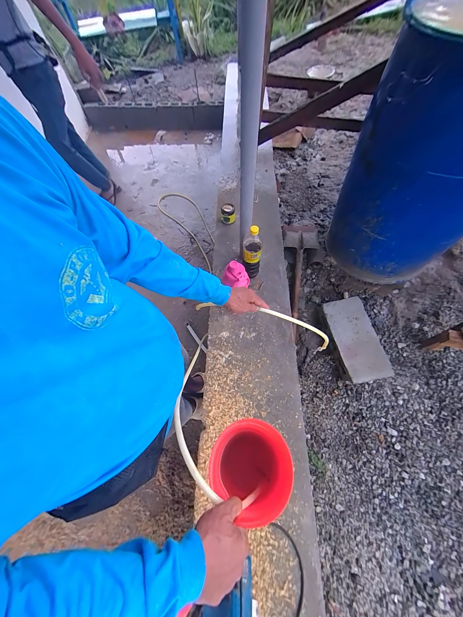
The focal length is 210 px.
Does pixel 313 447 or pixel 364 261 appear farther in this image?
pixel 364 261

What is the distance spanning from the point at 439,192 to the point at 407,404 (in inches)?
33.26

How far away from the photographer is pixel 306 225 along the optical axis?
1506 mm

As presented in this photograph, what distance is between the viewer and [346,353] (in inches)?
39.48

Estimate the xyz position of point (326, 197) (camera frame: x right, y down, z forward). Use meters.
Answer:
(0.709, -0.823, 1.566)

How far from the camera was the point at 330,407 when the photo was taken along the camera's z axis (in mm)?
1009

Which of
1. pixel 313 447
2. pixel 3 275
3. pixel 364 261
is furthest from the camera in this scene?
pixel 364 261

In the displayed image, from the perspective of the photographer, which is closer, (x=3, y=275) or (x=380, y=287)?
(x=3, y=275)

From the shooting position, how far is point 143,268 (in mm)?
384

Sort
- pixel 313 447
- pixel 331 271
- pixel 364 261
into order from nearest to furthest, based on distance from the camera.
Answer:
1. pixel 313 447
2. pixel 364 261
3. pixel 331 271

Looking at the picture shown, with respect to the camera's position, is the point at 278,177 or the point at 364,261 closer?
the point at 364,261

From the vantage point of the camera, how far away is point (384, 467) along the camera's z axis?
2.902 feet

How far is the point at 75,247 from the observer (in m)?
0.209

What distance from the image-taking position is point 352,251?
1.121 m

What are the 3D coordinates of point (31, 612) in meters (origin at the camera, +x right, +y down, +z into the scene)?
(-0.193, 0.294, 0.204)

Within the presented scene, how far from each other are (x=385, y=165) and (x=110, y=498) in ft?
4.263

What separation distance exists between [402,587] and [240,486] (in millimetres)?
955

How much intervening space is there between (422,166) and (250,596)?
1.402 metres

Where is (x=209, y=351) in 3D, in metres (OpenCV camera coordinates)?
(-0.087, 0.172, 0.839)

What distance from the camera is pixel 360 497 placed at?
87.0 cm

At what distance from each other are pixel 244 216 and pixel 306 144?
172.7 centimetres

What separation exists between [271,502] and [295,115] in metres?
1.496

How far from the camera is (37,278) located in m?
0.173
